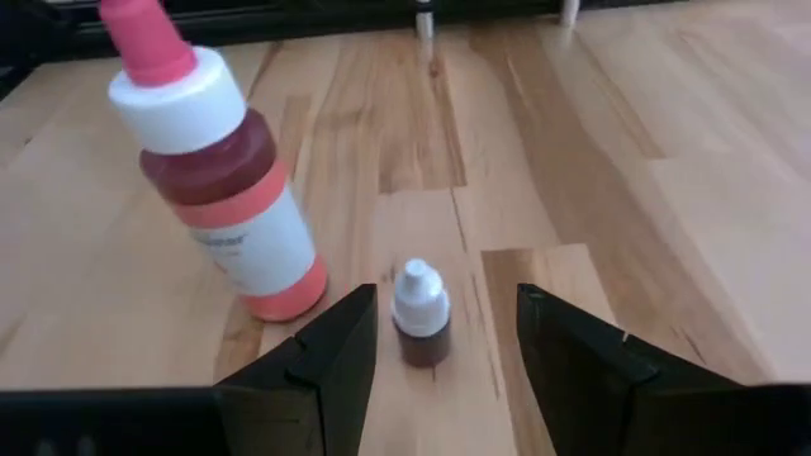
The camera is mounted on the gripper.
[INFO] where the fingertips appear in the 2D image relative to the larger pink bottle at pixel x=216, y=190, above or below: below
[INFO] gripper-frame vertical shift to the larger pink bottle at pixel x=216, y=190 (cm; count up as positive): 2.8
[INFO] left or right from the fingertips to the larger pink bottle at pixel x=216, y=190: left
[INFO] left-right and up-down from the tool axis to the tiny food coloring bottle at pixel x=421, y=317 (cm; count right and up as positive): (-0.8, -0.8)
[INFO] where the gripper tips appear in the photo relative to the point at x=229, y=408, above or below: above
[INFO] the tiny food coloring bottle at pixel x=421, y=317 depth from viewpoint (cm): 11.5
